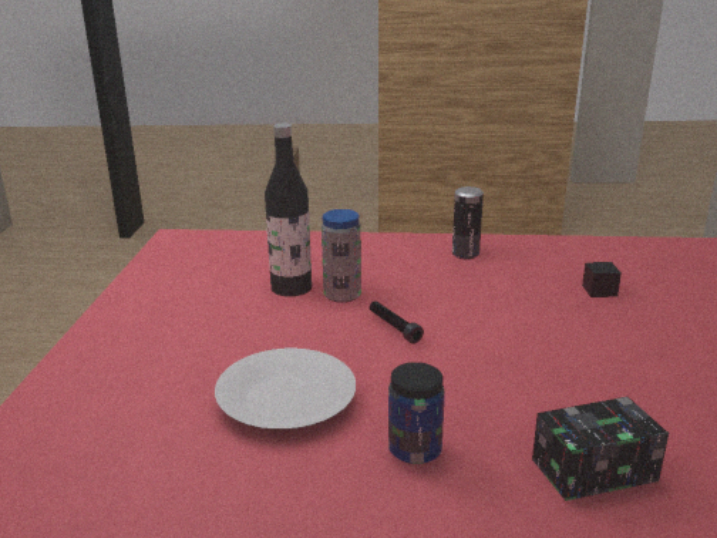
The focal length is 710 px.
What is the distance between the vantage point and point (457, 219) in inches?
54.42

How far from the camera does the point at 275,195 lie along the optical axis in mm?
1195

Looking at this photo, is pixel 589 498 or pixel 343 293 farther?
pixel 343 293

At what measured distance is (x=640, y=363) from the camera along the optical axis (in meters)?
1.069

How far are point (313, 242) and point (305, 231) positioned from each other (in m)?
0.263

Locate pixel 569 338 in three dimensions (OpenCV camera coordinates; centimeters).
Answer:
(32.6, 10.7, 113.5)

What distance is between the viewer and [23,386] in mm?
1012

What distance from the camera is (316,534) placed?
2.496ft

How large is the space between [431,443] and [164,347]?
1.573 feet

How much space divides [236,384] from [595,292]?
0.643m

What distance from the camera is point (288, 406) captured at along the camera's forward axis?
0.963 meters

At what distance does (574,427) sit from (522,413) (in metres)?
0.142

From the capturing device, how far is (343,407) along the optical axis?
3.041 ft

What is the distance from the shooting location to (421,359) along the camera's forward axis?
3.541ft

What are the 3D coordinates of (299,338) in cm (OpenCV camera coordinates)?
(-9.5, 11.1, 113.8)
